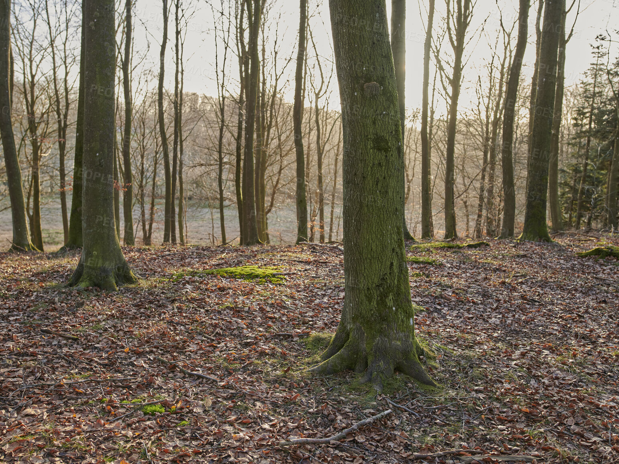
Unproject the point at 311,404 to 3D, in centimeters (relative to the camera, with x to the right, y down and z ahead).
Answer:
(1, 164, 383)

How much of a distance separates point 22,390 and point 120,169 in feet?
56.4

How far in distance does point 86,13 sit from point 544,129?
11786 millimetres

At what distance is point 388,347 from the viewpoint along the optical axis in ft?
14.0

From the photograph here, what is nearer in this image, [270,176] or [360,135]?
[360,135]

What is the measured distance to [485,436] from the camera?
11.6 feet

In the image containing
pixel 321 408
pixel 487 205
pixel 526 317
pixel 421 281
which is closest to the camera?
pixel 321 408

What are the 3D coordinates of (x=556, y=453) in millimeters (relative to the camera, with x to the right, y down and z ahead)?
(1990, 1787, 3326)

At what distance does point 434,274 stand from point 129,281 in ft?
20.5

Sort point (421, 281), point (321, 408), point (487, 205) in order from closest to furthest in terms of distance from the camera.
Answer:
point (321, 408) → point (421, 281) → point (487, 205)

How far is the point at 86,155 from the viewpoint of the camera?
6783 millimetres

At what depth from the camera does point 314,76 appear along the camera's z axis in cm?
2258

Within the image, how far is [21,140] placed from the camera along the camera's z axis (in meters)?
17.9

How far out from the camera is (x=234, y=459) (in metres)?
3.05

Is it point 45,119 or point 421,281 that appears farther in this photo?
point 45,119

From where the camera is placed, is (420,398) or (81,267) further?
(81,267)

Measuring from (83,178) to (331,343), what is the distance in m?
5.05

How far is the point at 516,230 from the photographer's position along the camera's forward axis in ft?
78.7

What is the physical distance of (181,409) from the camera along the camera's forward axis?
11.9 ft

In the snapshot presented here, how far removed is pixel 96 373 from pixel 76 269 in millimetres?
3462

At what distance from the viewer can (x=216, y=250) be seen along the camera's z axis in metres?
12.2

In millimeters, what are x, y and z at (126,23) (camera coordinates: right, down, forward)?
(-6996, -7966, 15252)

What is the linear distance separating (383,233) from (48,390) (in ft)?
11.7
